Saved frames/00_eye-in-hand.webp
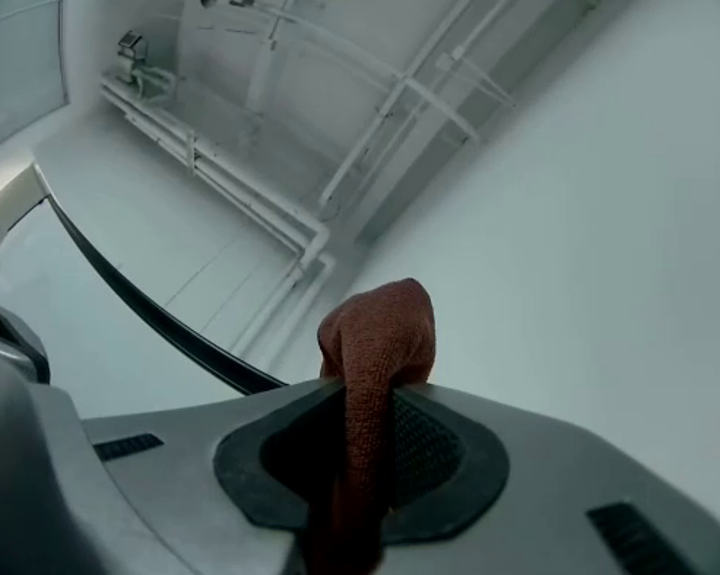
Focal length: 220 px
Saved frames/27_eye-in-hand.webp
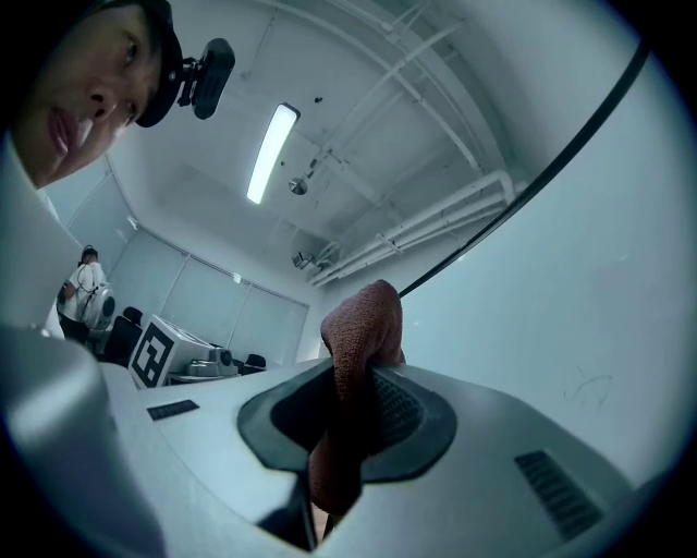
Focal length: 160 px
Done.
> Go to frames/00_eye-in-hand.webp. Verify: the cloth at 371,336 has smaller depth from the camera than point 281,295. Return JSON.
{"result": true}
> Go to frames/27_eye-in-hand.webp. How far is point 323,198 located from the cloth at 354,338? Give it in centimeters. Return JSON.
{"result_cm": 277.3}
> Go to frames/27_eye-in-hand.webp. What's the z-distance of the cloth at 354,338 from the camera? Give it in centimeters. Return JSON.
{"result_cm": 9.8}
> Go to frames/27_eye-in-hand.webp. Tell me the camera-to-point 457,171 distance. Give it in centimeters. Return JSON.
{"result_cm": 160.8}
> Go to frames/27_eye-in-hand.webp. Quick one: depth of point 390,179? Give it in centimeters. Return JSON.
{"result_cm": 198.7}
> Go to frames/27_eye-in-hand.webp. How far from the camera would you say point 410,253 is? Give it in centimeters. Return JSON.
{"result_cm": 202.4}
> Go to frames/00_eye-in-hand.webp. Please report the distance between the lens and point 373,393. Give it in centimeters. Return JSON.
{"result_cm": 9.2}
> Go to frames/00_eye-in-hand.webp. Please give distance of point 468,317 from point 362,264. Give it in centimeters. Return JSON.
{"result_cm": 159.8}
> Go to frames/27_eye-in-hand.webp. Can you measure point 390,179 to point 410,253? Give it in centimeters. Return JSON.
{"result_cm": 104.0}
